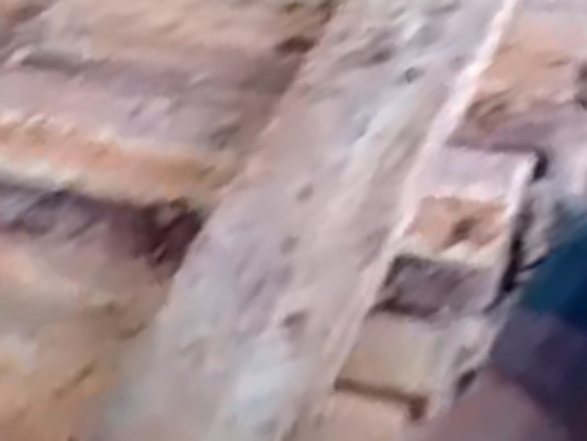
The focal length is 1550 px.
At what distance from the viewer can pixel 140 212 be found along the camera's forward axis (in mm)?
665

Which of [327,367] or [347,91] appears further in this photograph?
[347,91]

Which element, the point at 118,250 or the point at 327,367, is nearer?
the point at 327,367

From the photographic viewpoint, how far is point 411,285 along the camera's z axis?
24.78 inches

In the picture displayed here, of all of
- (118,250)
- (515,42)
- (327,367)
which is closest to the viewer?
(327,367)

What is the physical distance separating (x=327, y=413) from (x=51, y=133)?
212 mm

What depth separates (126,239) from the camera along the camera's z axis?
65.6 cm

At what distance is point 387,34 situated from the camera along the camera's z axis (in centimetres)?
71.3

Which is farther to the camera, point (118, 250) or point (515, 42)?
point (515, 42)

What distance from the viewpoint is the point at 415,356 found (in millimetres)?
604

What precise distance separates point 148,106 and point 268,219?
0.403ft

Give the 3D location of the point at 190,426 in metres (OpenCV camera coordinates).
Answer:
(-0.037, 0.074, 0.556)

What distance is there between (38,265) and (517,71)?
241mm

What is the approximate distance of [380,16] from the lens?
72.4cm

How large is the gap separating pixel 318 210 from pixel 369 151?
4.1 cm

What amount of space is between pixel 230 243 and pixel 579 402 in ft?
0.708

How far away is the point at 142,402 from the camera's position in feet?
1.878

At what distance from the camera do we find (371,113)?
0.670 m

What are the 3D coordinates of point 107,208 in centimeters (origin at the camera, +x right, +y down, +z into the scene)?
(-8.1, -0.5, 67.1)

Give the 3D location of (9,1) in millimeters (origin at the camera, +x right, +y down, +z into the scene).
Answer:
(-146, -113, 788)

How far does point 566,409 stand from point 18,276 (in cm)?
28.3

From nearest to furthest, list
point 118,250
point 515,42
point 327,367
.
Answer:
1. point 327,367
2. point 118,250
3. point 515,42

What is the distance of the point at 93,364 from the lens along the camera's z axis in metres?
0.604
